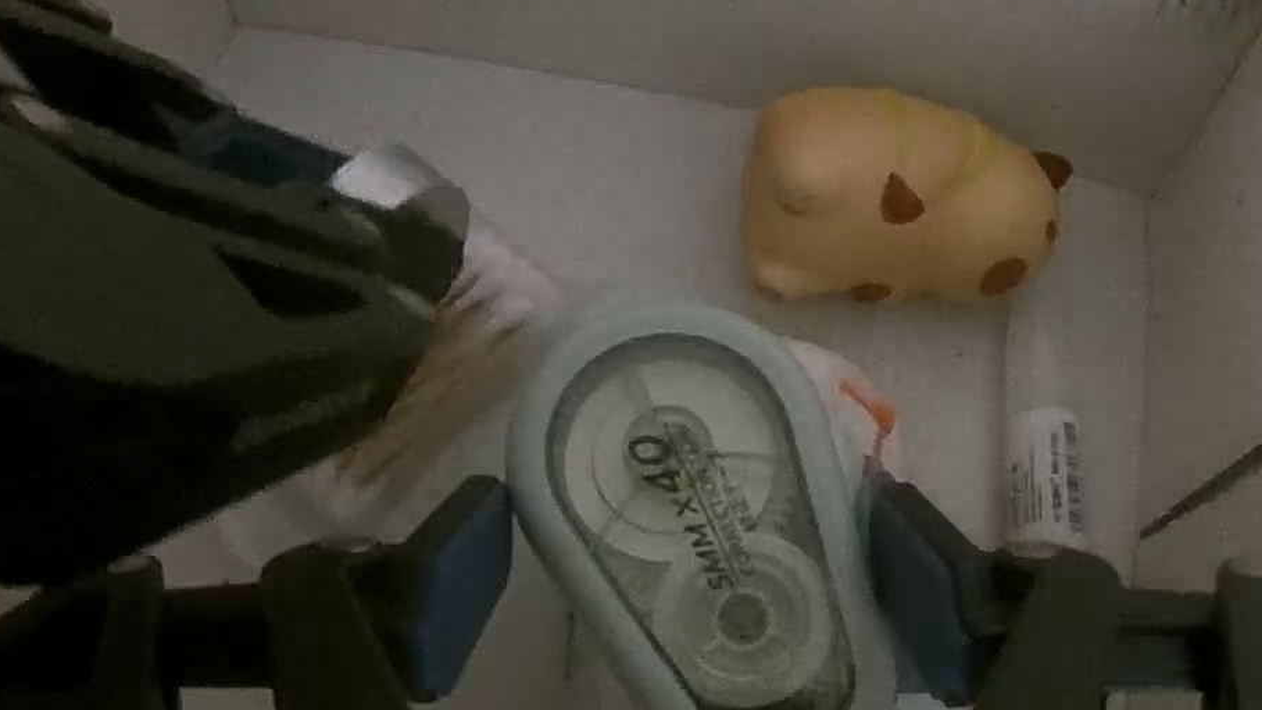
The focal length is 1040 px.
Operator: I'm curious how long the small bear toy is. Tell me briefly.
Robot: The object referred to as the small bear toy is roughly 7.1 cm long.
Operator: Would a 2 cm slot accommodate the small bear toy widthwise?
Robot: no
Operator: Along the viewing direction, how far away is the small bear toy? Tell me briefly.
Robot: From the viewpoint of this photo, the small bear toy is 21.2 cm away.
